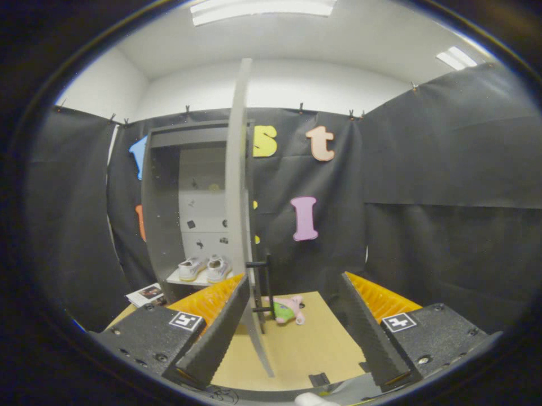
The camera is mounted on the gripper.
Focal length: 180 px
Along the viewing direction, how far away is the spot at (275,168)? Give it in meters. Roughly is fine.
Close to 1.09 meters.
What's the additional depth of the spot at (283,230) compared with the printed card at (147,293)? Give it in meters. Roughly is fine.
Looks like 0.39 meters.
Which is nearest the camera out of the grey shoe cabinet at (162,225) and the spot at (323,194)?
The grey shoe cabinet at (162,225), it seems.
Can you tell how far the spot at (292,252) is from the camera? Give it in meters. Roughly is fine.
Depth: 1.11 meters.
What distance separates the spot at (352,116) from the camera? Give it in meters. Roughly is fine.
Its depth is about 1.12 meters.
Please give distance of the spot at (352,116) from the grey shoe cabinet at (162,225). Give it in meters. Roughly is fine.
Around 1.39 meters, point to point.
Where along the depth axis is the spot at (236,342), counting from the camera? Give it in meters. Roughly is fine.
About 0.54 meters from the camera.
